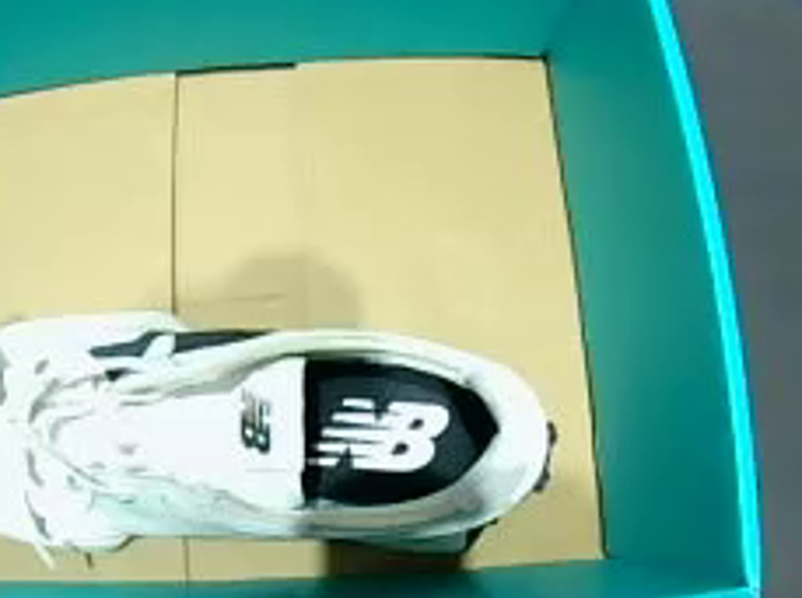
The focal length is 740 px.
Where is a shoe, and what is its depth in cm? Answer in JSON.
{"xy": [131, 424], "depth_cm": 25.8}
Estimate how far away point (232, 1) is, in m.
0.319
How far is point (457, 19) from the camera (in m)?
0.352
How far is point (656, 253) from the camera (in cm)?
29.0
